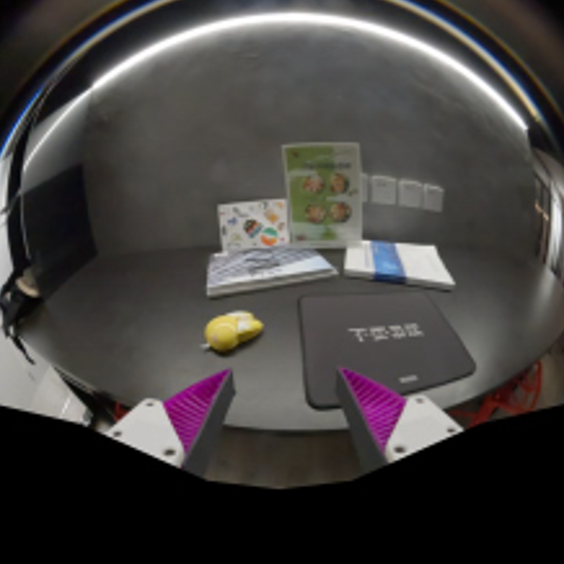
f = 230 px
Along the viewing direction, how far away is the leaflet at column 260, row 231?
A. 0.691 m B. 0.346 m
A
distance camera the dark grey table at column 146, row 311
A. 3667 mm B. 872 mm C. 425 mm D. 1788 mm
C
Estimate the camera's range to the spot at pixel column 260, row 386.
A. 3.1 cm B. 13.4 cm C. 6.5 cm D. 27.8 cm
D
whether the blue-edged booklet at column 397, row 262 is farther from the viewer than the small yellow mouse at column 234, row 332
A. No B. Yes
B
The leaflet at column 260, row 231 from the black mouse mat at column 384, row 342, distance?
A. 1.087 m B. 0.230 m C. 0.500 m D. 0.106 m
C
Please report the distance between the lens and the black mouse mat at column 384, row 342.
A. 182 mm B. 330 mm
B
